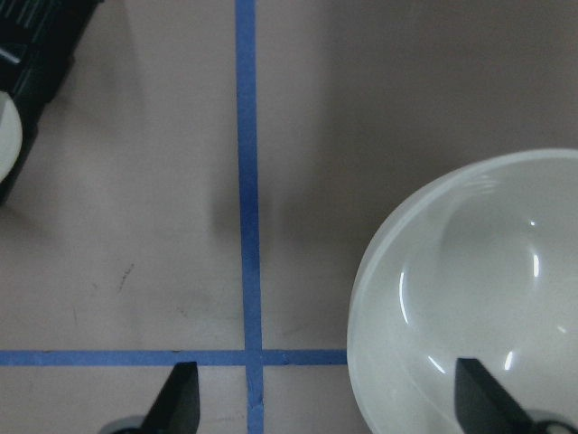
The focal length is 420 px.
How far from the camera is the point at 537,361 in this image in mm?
246

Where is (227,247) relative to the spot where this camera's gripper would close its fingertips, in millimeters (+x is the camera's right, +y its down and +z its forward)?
(-48, -42, 69)

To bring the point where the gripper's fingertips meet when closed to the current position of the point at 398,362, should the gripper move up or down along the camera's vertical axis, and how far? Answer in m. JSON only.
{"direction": "down", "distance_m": 0.025}

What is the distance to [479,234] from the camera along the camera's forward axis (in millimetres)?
230

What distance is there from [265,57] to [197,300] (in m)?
0.135

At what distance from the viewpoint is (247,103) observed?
0.214m

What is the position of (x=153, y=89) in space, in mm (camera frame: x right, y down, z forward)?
(-70, -66, 212)

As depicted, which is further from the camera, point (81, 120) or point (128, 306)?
point (128, 306)

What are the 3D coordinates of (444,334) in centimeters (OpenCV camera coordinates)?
(8.8, 6.7, 24.2)

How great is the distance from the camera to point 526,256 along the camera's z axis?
9.16 inches

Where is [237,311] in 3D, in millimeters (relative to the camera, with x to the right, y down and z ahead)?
(-30, 52, 237)

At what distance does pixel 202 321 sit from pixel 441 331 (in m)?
0.137

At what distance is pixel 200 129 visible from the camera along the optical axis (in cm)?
21.6

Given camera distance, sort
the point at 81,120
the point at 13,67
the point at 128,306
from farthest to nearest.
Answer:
1. the point at 128,306
2. the point at 81,120
3. the point at 13,67

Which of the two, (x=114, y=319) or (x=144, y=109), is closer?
(x=144, y=109)

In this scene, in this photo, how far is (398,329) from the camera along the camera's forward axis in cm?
24.1

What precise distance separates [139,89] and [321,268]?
13.3 centimetres

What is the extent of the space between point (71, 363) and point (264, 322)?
0.374 feet

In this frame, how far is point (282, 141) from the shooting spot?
0.218 m

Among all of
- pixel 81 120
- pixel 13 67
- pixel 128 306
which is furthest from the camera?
pixel 128 306

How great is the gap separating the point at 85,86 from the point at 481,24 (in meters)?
0.201

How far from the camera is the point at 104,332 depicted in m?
0.238

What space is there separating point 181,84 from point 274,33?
0.173 ft

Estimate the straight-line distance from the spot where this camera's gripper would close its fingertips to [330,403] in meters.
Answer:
0.106

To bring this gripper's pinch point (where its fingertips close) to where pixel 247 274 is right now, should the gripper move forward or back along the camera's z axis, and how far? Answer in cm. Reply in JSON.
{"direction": "forward", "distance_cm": 7.3}

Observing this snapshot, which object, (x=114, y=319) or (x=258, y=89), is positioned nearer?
(x=258, y=89)

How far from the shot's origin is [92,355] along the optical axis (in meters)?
0.241
